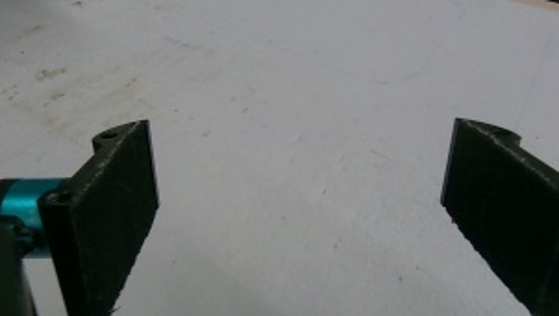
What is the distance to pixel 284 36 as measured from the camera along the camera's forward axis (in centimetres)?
32.8

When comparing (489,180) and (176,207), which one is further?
(176,207)

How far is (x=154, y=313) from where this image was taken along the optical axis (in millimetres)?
163

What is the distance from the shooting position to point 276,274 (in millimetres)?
178

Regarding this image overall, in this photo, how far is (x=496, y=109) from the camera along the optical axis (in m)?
0.27

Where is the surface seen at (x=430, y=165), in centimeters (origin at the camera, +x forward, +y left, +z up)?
(22.9, -8.5, -0.4)

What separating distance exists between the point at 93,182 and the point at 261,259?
0.381ft

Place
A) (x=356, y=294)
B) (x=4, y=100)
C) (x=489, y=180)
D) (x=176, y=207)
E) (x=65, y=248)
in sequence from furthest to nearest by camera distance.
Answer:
(x=4, y=100) → (x=176, y=207) → (x=356, y=294) → (x=489, y=180) → (x=65, y=248)

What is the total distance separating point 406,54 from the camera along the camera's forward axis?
1.024 ft

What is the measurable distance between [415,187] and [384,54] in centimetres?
13.4

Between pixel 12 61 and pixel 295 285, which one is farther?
pixel 12 61

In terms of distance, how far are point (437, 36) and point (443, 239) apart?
0.20 m

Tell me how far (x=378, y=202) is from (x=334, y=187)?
0.02 m

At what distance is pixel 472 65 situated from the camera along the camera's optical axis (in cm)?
30.3

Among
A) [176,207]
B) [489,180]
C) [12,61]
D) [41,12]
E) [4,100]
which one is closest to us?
[489,180]

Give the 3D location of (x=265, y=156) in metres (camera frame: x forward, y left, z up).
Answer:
(0.230, 0.008, 0.001)

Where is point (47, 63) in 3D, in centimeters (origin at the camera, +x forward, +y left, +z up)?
(29.3, 17.2, 7.0)

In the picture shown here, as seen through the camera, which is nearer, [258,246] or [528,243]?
[528,243]

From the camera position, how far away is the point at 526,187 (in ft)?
0.27

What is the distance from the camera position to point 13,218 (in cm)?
7.7

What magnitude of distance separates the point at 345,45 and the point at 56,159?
22.1cm

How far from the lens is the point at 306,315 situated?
16.5 cm

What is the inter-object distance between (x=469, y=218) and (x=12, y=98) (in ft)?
0.93
